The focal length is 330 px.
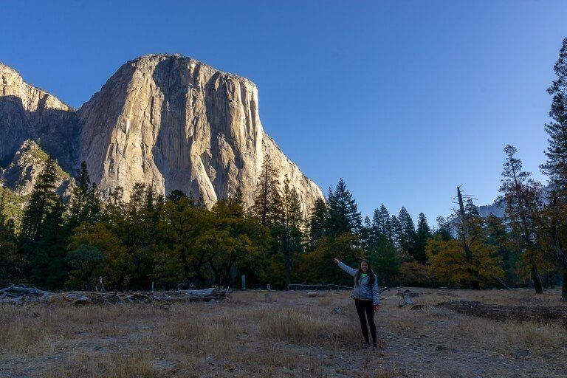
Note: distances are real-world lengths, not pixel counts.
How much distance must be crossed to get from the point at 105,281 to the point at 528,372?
117ft

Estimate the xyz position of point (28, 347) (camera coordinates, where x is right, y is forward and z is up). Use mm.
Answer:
(-5577, 7246, -3462)

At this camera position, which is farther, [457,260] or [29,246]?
[29,246]

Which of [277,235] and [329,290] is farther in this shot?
[277,235]

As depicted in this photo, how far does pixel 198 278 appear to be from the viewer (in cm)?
3003

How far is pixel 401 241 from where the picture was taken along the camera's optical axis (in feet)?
238

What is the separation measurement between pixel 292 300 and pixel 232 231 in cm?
1185

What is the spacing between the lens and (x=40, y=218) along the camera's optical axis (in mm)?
41031

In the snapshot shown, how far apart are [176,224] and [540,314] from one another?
25.6 m

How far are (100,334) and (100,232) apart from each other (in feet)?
81.4

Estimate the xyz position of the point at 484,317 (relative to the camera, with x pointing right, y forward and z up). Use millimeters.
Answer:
(7308, 12039, -4653)

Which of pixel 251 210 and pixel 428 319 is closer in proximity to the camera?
pixel 428 319

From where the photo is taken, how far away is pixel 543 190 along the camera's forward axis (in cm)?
2097

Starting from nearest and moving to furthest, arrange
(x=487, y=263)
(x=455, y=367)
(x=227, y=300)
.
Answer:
(x=455, y=367), (x=227, y=300), (x=487, y=263)

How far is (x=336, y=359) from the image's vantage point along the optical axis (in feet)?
23.0

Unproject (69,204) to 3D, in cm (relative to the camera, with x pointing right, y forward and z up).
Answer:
(-4474, 6938, -317)

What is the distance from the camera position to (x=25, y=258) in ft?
106

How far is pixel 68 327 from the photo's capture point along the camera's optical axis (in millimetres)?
9719

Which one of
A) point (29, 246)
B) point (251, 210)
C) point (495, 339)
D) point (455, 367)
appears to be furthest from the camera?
point (251, 210)

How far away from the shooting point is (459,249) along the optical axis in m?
34.2

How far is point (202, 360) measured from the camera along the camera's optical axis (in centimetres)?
661

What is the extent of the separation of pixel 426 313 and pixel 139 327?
35.2 ft

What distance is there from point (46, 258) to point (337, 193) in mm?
41969
